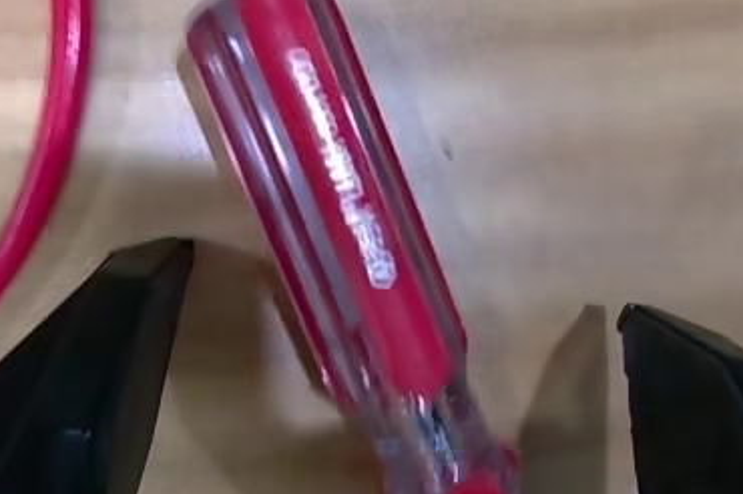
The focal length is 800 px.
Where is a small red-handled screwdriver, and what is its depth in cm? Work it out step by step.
Pixel: (286, 85)
Edge pixels: (288, 287), (427, 233)
Size in the image = √((427 - 288)² + (287 - 233)²) = 149 px
Real size ≈ 2.1 cm
Distance from the camera = focal length × real size / size in the image = 800 × 2.1 / 149 = 11.3 cm
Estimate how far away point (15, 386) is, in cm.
8.6
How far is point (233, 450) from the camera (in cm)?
12.9
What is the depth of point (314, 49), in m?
0.108
